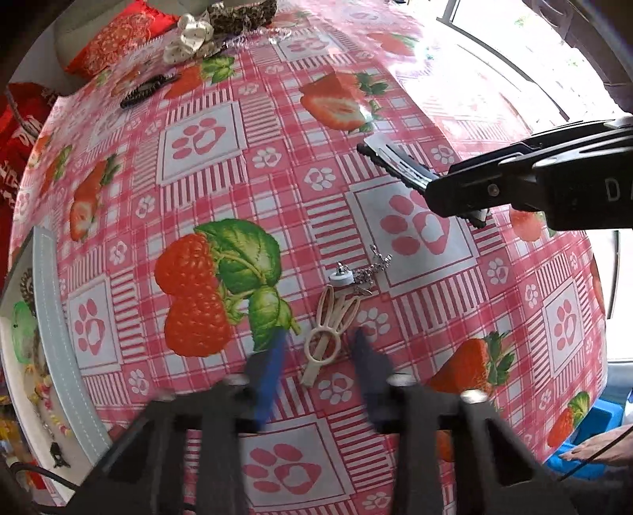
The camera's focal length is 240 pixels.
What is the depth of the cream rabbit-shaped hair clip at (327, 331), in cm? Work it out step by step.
Physical size ≈ 5.4 cm
Opposite edges: (307, 386), (342, 294)
Size in pixels = √((342 - 307)² + (386 - 294)²) = 98 px
Distance = focal length · physical size / size in pixels = 240 · 5.4 / 98 = 13.2 cm
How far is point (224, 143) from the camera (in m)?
0.15
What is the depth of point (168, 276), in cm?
13.4
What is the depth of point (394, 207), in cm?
14.4
